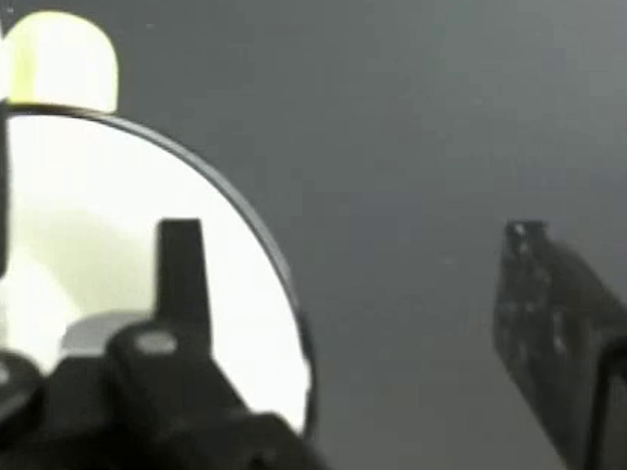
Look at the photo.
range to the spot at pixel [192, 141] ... 0.299 meters
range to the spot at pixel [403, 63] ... 0.349 meters
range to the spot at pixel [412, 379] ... 0.325 meters
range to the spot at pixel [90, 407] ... 0.120 meters
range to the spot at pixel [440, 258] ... 0.341 meters
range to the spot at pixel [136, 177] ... 0.191 meters
